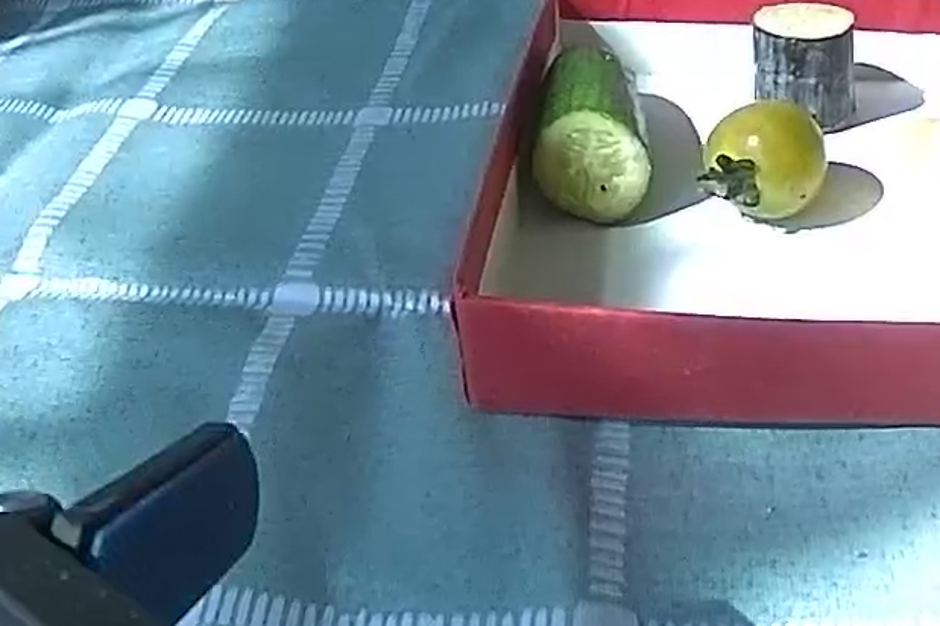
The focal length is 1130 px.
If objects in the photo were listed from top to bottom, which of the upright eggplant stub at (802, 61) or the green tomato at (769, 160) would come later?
the green tomato
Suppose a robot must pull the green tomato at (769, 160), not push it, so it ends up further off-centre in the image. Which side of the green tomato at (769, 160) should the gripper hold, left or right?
right
